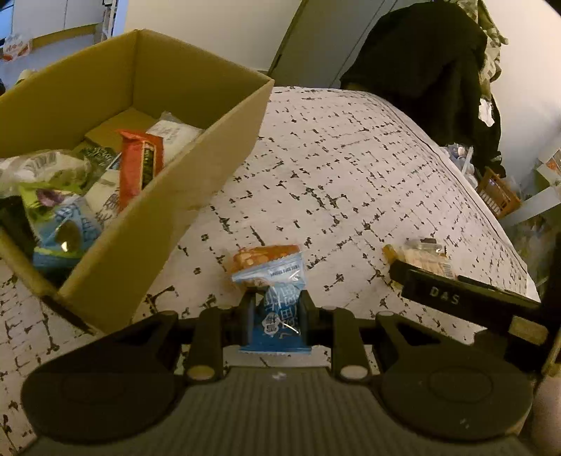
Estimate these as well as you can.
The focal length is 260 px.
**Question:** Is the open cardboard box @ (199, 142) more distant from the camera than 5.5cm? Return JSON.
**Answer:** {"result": true}

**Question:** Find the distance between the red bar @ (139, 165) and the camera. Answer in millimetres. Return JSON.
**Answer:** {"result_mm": 114}

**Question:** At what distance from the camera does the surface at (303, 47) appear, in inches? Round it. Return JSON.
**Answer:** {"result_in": 46}

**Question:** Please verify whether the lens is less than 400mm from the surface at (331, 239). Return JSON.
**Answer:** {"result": true}

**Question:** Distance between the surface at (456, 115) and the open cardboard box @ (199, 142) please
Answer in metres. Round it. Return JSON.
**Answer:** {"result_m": 0.70}

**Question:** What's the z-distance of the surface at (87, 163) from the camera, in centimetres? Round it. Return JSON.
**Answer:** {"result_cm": 14}

